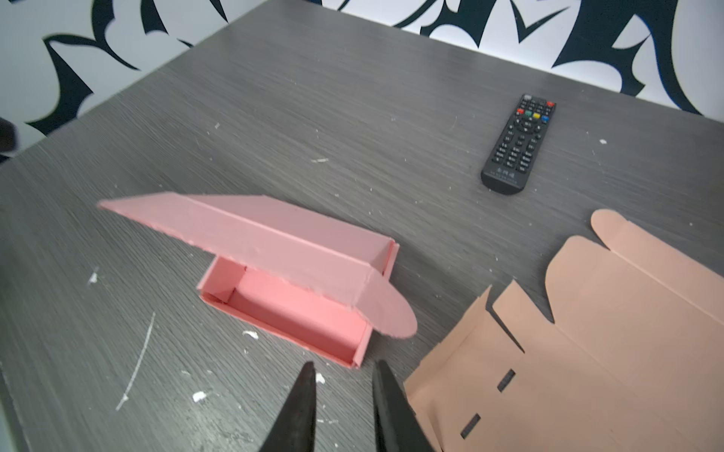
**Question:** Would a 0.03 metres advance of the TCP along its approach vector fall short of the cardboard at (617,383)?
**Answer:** Yes

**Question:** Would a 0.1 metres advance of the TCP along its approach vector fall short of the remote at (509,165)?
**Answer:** Yes

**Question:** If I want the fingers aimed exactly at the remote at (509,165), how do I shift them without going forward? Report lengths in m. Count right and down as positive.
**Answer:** [0.185, -0.020]

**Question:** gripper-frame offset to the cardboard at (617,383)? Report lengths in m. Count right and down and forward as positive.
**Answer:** [0.216, 0.104, 0.063]

